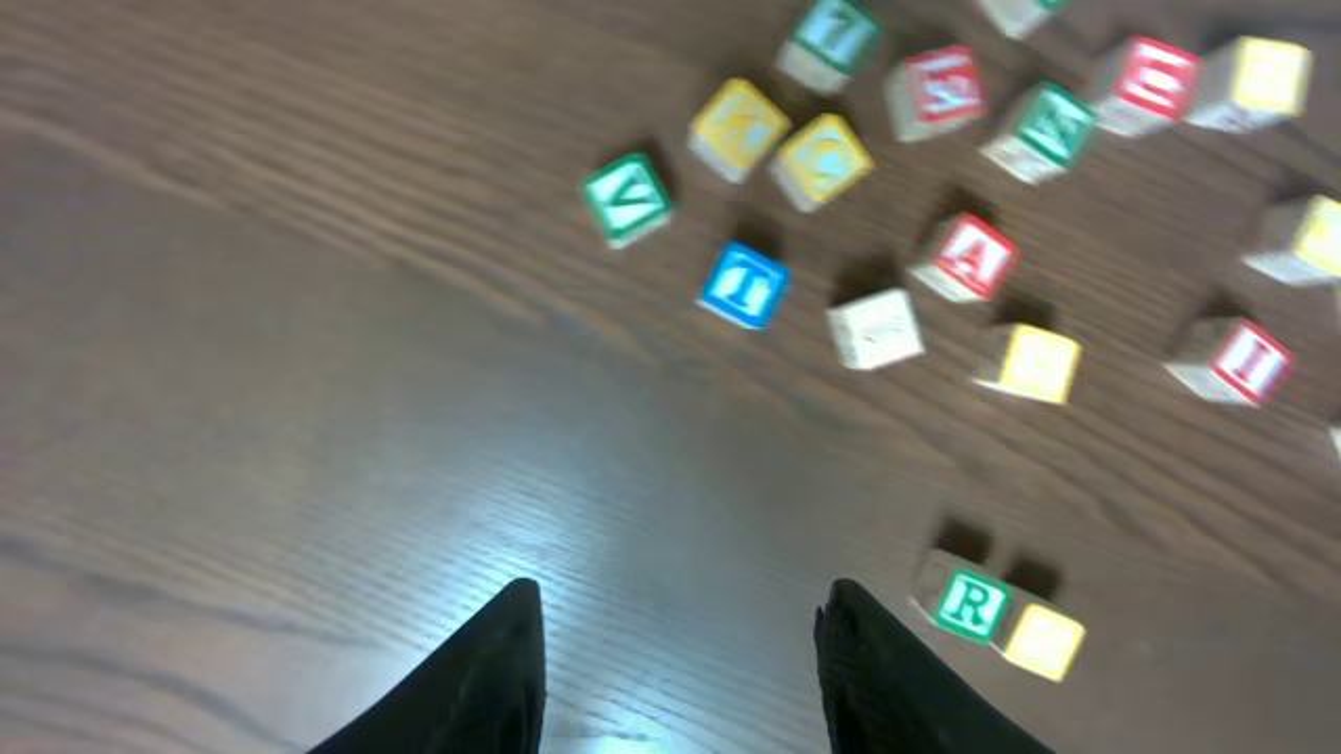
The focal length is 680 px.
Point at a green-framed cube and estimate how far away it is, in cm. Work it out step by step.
Location: (625, 195)
Endpoints: (609, 166), (645, 232)
Apparent size = sqrt((645 - 609)**2 + (232 - 166)**2) = 75 px
Real size ~ 3.3 cm
Distance = focal length * real size / apparent size = 680 * 3.3 / 75 = 29.9 cm
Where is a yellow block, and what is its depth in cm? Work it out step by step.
Location: (742, 124)
Endpoints: (711, 98), (767, 148)
Apparent size = sqrt((767 - 711)**2 + (148 - 98)**2) = 75 px
Real size ~ 3.3 cm
Distance = focal length * real size / apparent size = 680 * 3.3 / 75 = 29.9 cm
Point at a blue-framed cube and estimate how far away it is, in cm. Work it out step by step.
Location: (746, 281)
Endpoints: (712, 270), (778, 303)
Apparent size = sqrt((778 - 712)**2 + (303 - 270)**2) = 74 px
Real size ~ 3.3 cm
Distance = focal length * real size / apparent size = 680 * 3.3 / 74 = 30.3 cm
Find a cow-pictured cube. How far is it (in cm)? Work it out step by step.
Location: (1230, 363)
Endpoints: (1205, 399), (1256, 325)
Apparent size = sqrt((1256 - 1205)**2 + (399 - 325)**2) = 90 px
Real size ~ 4.2 cm
Distance = focal length * real size / apparent size = 680 * 4.2 / 90 = 31.7 cm
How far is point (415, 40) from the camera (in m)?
0.322
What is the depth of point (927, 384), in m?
0.341
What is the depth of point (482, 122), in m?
0.325
